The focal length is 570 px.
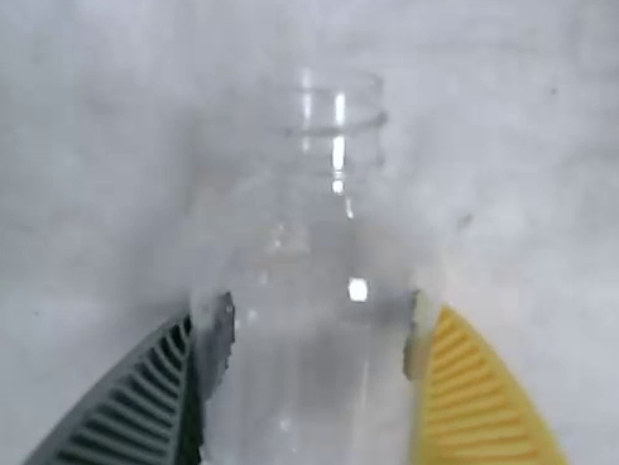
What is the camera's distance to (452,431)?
0.104 m

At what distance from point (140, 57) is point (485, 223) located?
7.8cm

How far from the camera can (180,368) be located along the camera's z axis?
0.400 feet

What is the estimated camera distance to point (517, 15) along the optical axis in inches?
4.25

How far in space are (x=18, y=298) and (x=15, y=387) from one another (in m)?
0.024

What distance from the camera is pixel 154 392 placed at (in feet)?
0.371

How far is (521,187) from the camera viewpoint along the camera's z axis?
0.120 meters

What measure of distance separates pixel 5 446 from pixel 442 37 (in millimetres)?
138

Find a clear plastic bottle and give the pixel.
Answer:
(326, 214)

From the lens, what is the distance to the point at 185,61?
110 mm

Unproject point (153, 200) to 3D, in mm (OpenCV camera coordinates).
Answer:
(-33, -7, 119)

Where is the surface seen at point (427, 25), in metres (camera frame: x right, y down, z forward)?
(0.022, -0.039, 0.108)

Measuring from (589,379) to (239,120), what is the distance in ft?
0.337

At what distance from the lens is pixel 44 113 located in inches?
4.44

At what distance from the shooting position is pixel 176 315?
12.9cm
